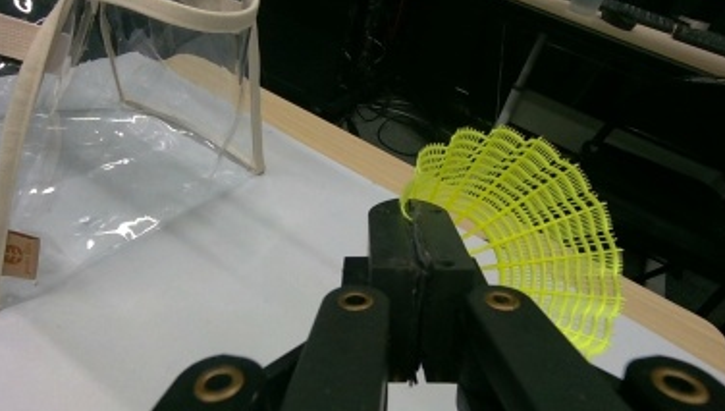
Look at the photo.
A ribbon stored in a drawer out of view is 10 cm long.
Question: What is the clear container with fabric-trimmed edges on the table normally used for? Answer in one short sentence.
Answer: It is used for carrying or storing things.

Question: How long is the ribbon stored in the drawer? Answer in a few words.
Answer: 10 cm

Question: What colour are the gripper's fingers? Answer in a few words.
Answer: Black.

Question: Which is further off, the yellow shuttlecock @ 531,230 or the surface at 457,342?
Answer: The yellow shuttlecock @ 531,230.

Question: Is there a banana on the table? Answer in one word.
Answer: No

